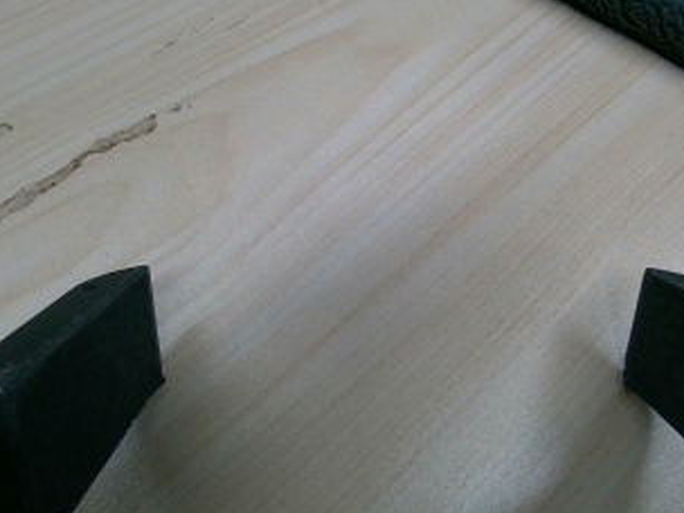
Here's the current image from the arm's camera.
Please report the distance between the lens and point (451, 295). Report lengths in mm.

107mm

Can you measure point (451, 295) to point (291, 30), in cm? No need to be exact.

9cm

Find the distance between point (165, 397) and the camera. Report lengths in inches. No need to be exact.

4in

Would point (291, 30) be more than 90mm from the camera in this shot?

yep

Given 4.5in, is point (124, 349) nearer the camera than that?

yep

